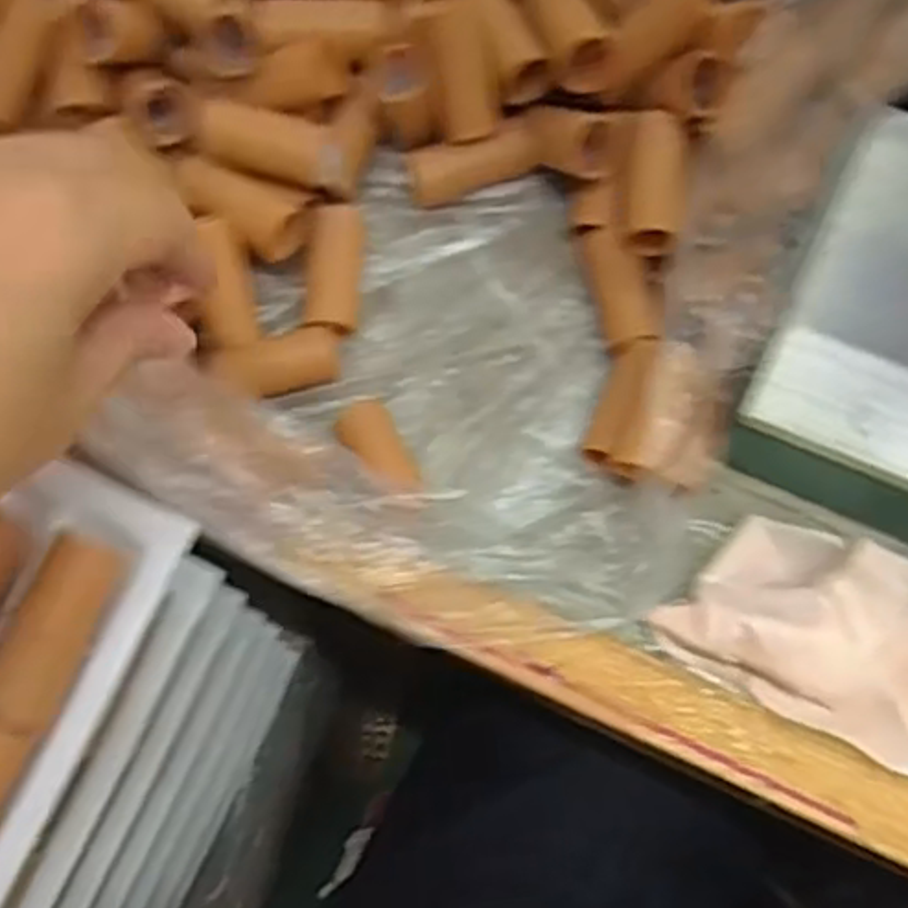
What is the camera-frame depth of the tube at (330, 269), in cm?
41.9
